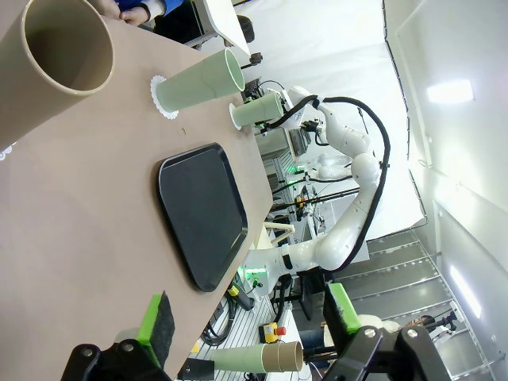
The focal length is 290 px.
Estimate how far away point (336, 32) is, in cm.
258.4
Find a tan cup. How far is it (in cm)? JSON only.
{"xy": [57, 55], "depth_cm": 18.2}
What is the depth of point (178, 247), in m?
0.482
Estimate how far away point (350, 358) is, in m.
0.071
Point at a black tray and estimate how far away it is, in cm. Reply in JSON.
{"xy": [203, 210], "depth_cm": 59.6}
